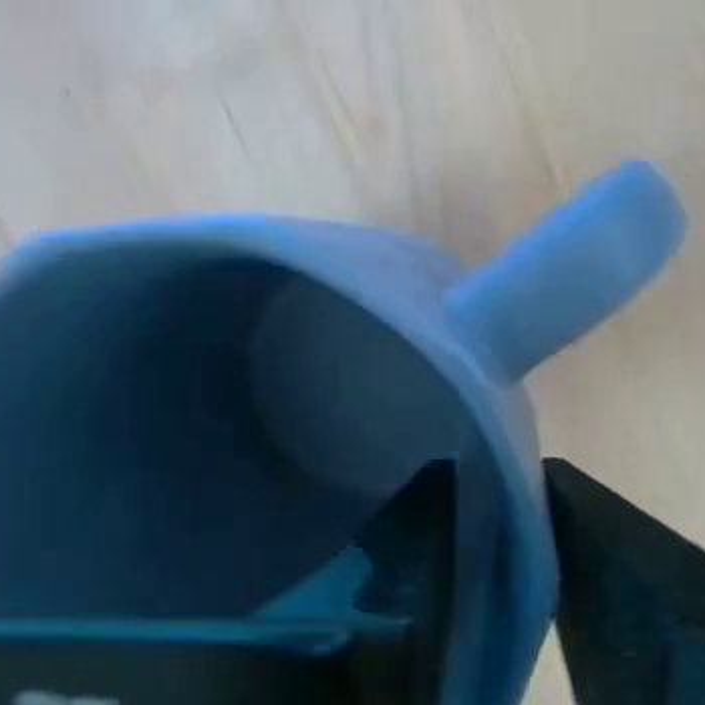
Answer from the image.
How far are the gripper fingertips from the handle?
33 mm

